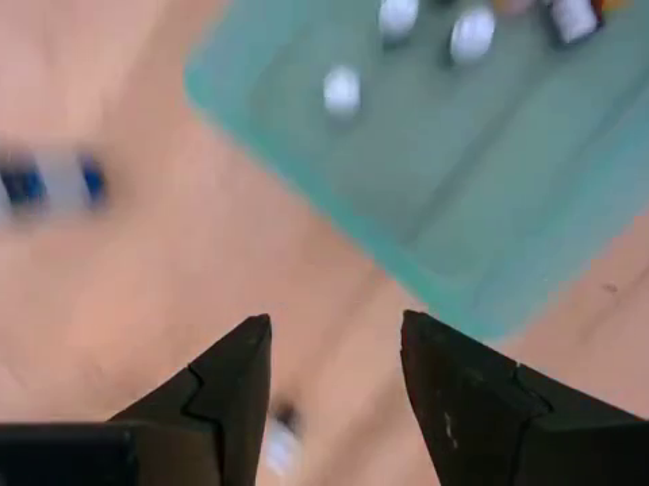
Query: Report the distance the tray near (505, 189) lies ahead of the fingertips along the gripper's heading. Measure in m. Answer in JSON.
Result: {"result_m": 0.149}
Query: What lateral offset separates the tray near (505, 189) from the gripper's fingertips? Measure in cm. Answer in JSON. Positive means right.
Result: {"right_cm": 11.1}
